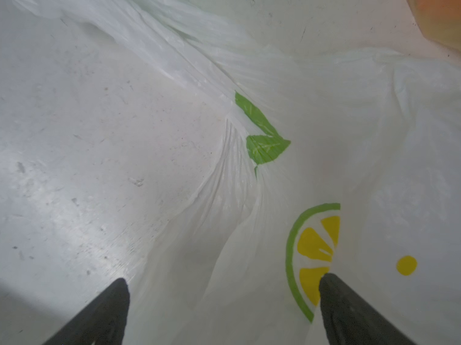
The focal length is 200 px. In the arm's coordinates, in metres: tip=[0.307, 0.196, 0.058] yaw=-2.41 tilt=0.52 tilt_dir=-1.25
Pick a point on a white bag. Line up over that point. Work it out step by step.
White bag: at (321, 165)
Where the gripper would land: (196, 249)
Error right in the image ~ 0.097 m
Error up in the image ~ 0.057 m
Image right, in the arm's axes = (cos(yaw), sin(yaw)) = (cos(-2.41), sin(-2.41)) = (-0.744, -0.668)
Image up, in the arm's axes = (-sin(yaw), cos(yaw)) = (0.668, -0.744)
Move = error right * image right + error up * image up = 0.097 * (-0.744, -0.668) + 0.057 * (0.668, -0.744) = (-0.034, -0.107) m
New position = tip + move = (0.307, 0.196) + (-0.034, -0.107) = (0.273, 0.089) m
Length of the move = sqrt((-0.034)**2 + (-0.107)**2) = 0.112 m
Lined up to begin with (within 0.02 m)? 0.112 >= 0.02, so no
